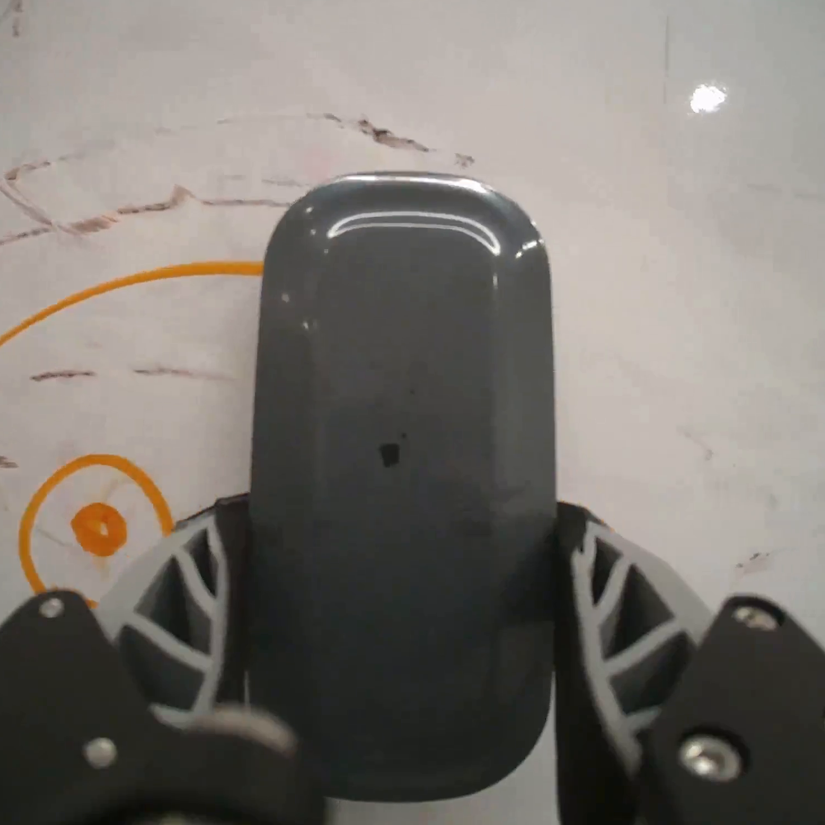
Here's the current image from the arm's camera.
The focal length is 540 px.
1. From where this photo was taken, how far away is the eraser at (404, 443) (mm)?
I'd say 102 mm.
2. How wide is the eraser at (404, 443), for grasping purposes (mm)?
Somewhere near 60 mm.
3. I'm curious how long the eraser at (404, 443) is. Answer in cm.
Roughly 12.9 cm at its longest.
